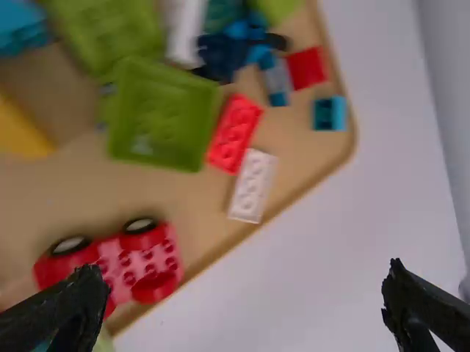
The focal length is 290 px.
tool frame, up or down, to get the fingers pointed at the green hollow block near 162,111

up

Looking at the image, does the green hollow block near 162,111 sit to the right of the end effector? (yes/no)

no

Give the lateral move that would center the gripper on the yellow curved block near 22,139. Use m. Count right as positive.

-0.137

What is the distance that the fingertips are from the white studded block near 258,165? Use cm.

17.6

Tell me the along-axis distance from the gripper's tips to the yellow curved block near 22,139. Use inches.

3.9

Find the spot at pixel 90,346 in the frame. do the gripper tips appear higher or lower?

higher

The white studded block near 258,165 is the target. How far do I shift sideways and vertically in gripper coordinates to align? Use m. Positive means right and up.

(0.016, -0.032)

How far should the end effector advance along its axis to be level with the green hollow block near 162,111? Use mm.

133

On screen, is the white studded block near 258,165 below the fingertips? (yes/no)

no

